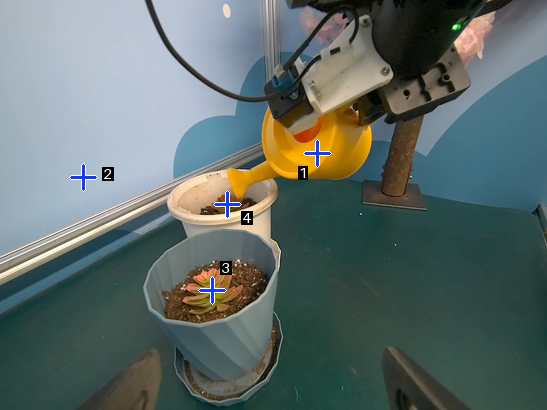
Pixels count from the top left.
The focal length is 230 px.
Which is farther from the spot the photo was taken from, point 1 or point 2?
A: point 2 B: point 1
A
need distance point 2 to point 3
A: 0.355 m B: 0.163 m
A
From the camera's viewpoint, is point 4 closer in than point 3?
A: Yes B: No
B
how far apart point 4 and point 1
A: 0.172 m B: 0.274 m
A
